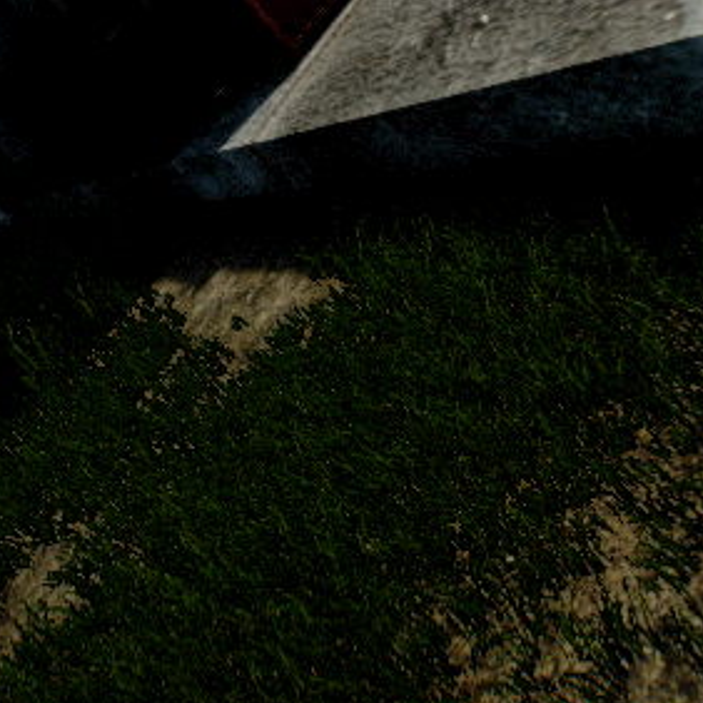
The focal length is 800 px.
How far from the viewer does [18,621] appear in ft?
16.6

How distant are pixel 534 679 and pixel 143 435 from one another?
3.26 m

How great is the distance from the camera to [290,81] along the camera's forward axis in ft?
19.8

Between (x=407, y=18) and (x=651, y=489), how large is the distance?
358 centimetres

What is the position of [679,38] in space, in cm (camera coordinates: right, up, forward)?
(126, 122, 304)

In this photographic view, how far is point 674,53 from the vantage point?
10.2 ft

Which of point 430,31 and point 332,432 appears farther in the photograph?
point 430,31

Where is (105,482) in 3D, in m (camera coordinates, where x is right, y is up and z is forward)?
(-1.57, -0.78, 5.14)

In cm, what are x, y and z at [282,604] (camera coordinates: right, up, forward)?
(-28, -92, 327)

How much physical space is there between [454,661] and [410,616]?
0.20m

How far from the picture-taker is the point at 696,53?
306 cm

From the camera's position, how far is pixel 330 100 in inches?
203

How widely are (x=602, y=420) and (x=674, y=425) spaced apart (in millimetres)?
228

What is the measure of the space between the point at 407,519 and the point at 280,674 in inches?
29.0

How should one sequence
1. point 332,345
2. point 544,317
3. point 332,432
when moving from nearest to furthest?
point 544,317, point 332,432, point 332,345

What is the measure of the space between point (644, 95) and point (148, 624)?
332 cm

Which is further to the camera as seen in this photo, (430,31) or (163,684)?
(430,31)

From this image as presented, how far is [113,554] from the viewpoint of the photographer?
15.0 feet

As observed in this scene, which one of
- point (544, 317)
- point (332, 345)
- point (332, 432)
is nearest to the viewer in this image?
point (544, 317)

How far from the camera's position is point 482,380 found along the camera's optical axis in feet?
11.3

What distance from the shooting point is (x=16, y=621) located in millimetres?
4615

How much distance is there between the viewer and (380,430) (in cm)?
375

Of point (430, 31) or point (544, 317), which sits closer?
point (544, 317)
